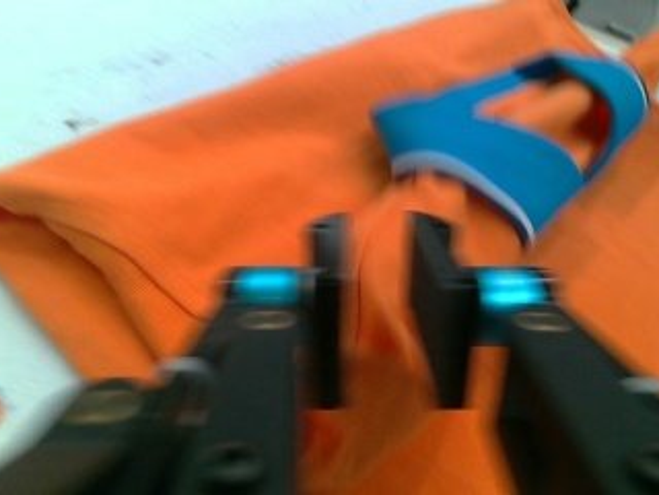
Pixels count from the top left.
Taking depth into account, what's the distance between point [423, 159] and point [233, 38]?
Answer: Approximately 187mm
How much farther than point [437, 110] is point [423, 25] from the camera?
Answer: Approximately 92mm
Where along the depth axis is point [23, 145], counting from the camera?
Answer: Approximately 194mm
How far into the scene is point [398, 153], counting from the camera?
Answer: Approximately 201mm
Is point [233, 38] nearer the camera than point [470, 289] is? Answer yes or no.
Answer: No
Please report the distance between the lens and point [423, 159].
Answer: Approximately 192mm
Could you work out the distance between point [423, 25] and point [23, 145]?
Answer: Approximately 246mm
